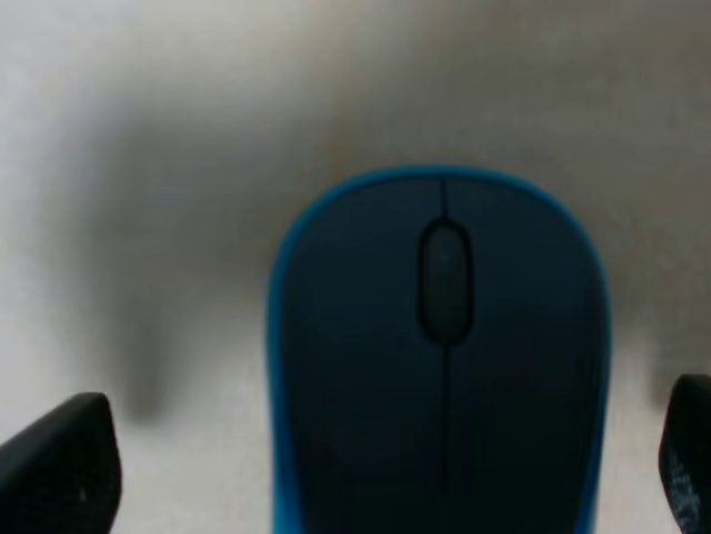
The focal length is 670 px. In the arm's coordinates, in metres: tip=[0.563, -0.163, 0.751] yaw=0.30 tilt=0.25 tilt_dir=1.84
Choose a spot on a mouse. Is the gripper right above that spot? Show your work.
Mouse: pixel (438, 314)
Going straight down, the gripper lands at: (380, 435)
Gap right in the image ≈ 0.010 m
Gap up in the image ≈ 0.025 m
Image right, in the arm's axes = (cos(yaw), sin(yaw)) = (cos(0.30), sin(0.30)) = (0.955, 0.296)
Image up, in the arm's axes = (-sin(yaw), cos(yaw)) = (-0.296, 0.955)
Move = gap right · image right + gap up · image up = 0.010 · (0.955, 0.296) + 0.025 · (-0.296, 0.955) = (0.002, 0.027) m
Target = tip + move = (0.563, -0.163) + (0.002, 0.027) = (0.565, -0.136) m
Distance to move = √(0.002² + 0.027²) = 0.027 m
Lined up (within 0.02 m)? 0.027 ≥ 0.02, so no
